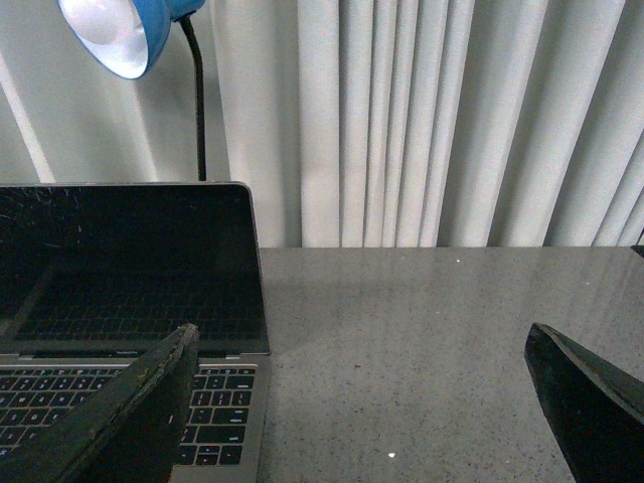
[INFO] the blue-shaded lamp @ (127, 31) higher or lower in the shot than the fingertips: higher
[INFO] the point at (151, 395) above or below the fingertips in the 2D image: below
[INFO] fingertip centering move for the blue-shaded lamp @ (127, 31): left 18.6 cm, up 5.8 cm
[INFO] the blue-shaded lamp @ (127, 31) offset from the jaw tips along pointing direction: 33.2 cm
